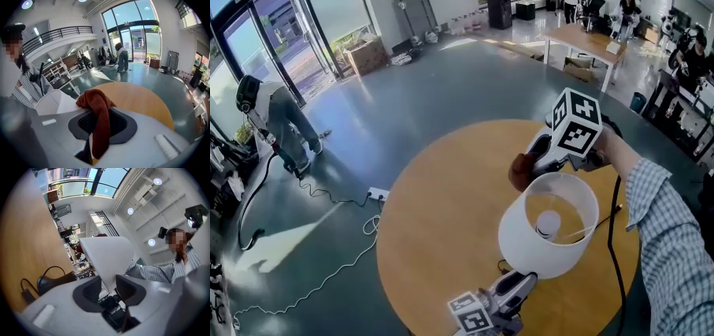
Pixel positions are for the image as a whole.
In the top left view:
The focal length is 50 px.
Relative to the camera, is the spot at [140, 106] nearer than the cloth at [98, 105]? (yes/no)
No.
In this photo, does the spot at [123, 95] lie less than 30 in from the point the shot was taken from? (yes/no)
Yes.
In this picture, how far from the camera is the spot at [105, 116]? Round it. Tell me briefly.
It's about 3 in away.
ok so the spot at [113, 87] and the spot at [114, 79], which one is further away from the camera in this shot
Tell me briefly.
My answer is the spot at [114, 79].
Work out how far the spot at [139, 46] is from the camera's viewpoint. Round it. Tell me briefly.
Maybe 85 in.
